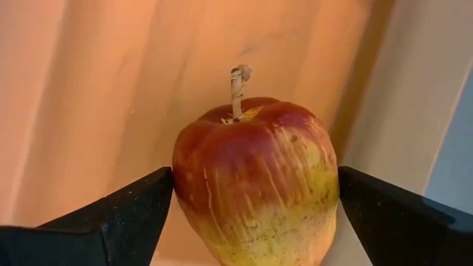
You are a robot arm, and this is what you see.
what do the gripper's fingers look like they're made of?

dark plastic or rubber

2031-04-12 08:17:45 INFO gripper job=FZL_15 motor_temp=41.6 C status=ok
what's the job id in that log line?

FZL_15

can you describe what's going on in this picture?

a shiny red and yellow apple, or something shaped like one, sits between two dark gripper fingers. a thin pale stem or wick sticks up from its top. the background is blurry, mostly orange-tan with a paler strip and a bluish-grey area on the right.

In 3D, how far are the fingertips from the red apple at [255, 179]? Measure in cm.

2.8

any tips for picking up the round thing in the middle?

grip its sides gently, avoid the stem

